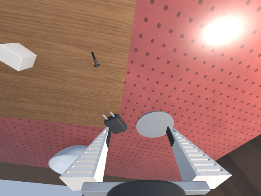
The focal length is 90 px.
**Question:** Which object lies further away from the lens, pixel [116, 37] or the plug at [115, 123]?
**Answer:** plug at [115, 123]

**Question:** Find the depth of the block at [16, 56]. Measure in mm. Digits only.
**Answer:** 131

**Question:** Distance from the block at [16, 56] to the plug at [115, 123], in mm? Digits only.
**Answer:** 187

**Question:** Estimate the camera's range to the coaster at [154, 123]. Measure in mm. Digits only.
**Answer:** 237

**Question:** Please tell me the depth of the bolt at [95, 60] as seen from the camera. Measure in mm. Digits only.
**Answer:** 152

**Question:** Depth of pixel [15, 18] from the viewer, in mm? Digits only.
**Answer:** 129

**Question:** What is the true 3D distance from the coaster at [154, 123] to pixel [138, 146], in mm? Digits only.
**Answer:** 111

